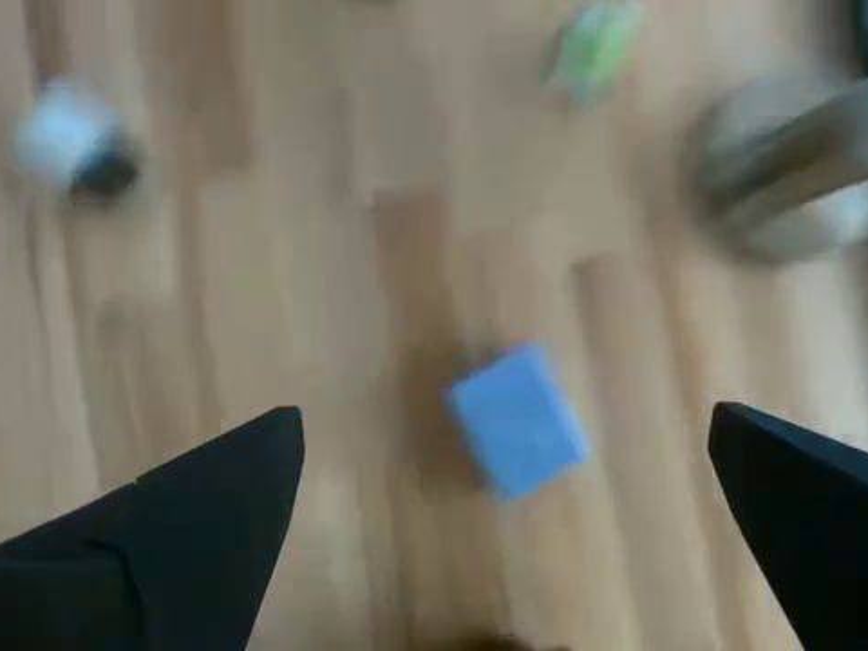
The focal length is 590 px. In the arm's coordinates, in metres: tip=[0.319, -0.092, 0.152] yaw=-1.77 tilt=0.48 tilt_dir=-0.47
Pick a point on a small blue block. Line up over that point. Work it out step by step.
Small blue block: pixel (514, 413)
Where the gripper would land: (438, 401)
Gap right in the picture ≈ 0.029 m
Gap up in the picture ≈ -0.004 m
Picture right, in the arm's axes = (cos(yaw), sin(yaw)) = (cos(-1.77), sin(-1.77)) = (-0.198, -0.980)
Picture up, in the arm's axes = (-sin(yaw), cos(yaw)) = (0.980, -0.198)
Move = gap right * picture right + gap up * picture up = 0.029 * (-0.198, -0.980) + (-0.004) * (0.980, -0.198) = (-0.010, -0.028) m
Goal = tip + move = (0.319, -0.092) + (-0.010, -0.028) = (0.309, -0.120) m
Length of the move = sqrt((-0.010)^2 + (-0.028)^2) = 0.030 m
Lined up to begin with (within 0.02 m)? 0.030 >= 0.02, so no
